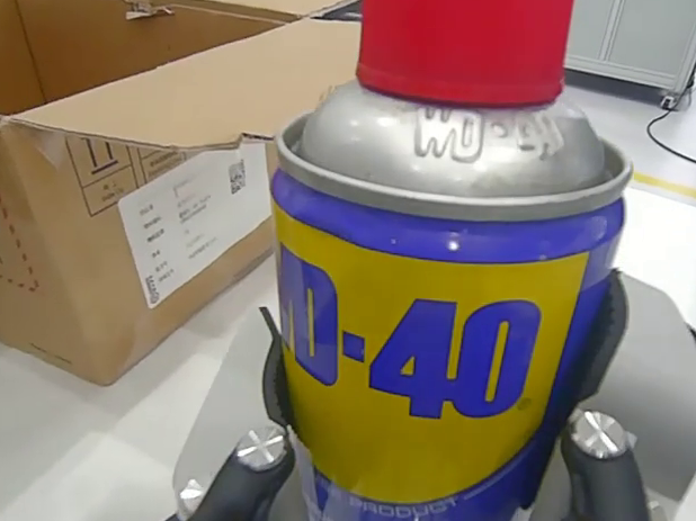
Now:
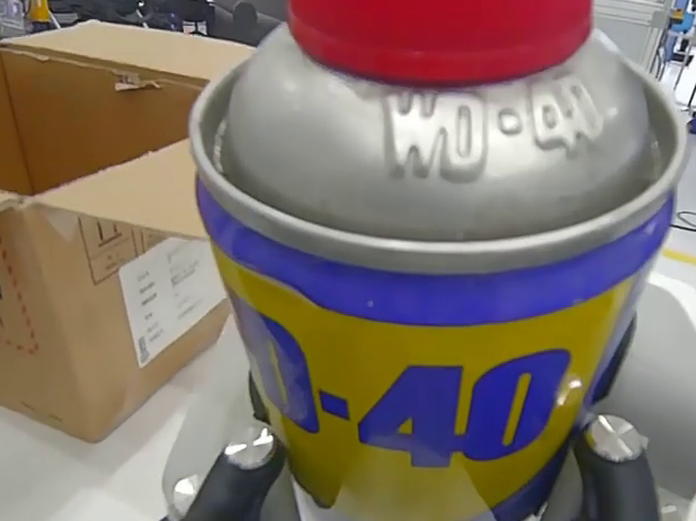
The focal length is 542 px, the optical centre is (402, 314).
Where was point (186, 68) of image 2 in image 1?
out of view
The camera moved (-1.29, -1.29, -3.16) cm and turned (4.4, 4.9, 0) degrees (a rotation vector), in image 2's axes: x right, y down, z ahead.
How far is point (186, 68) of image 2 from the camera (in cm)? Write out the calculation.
Match in image 1: out of view, so can't triangulate
Estimated depth: about 45.2 cm
